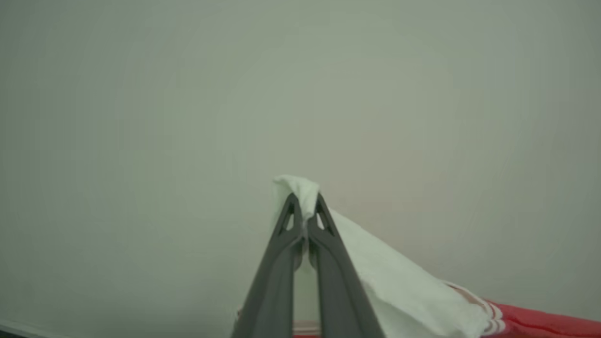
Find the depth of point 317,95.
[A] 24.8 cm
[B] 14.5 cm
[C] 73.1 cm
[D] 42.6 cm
D
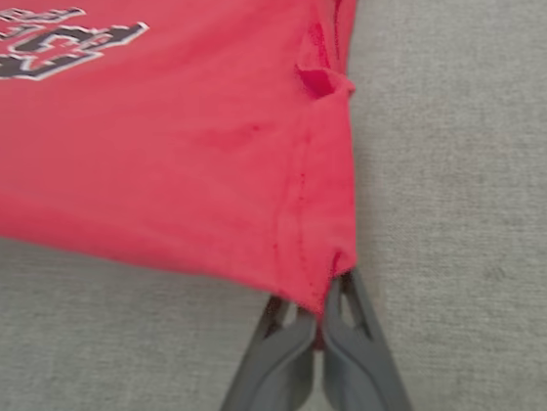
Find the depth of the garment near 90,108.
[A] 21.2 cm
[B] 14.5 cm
A
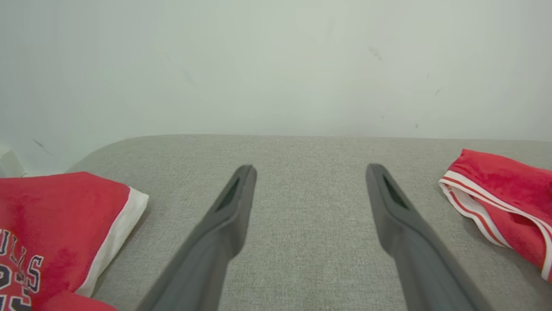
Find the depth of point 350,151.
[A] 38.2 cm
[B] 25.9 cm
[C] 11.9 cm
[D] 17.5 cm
A
